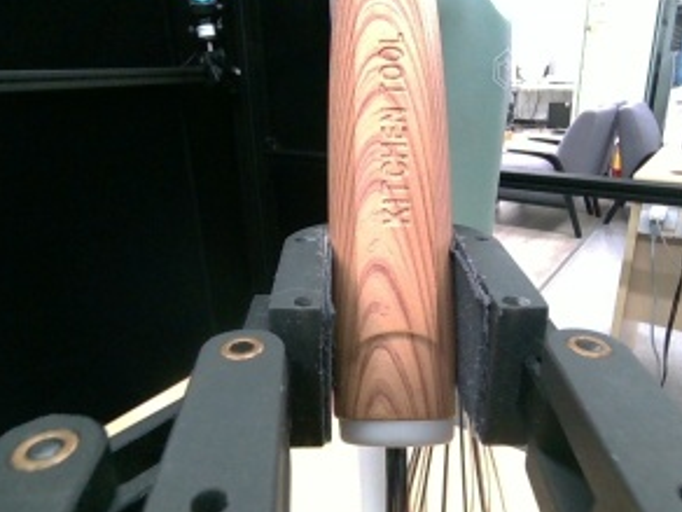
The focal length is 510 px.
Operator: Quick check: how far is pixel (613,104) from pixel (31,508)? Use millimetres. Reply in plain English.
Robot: distance from pixel (613,104) to pixel (31,508) is roughly 3771 mm
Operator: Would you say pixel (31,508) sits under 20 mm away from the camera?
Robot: no
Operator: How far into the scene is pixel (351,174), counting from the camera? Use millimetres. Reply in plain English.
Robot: The z-distance from the camera to pixel (351,174) is 98 mm.
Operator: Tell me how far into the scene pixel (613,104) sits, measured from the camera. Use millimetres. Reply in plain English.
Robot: The depth of pixel (613,104) is 3209 mm.
